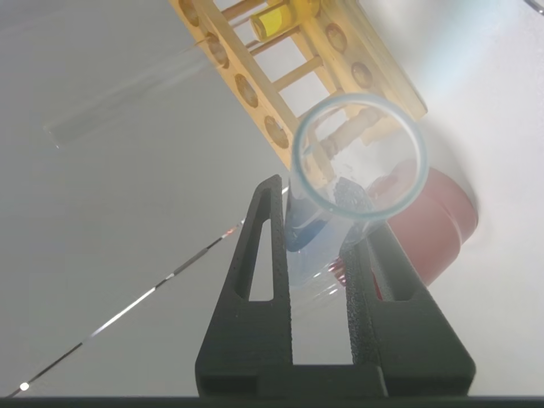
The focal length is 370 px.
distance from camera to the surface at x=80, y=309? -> roughly 377 mm
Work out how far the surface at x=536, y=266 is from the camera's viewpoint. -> roughly 239 mm
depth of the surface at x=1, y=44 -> roughly 376 mm
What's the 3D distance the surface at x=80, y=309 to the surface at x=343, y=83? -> roughly 336 mm
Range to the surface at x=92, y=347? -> roughly 377 mm
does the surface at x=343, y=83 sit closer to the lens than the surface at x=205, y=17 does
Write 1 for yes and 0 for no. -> 0
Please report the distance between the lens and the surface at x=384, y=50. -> roughly 226 mm
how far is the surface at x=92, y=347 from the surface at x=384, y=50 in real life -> roughly 383 mm
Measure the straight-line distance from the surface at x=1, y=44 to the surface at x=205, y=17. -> roughly 303 mm
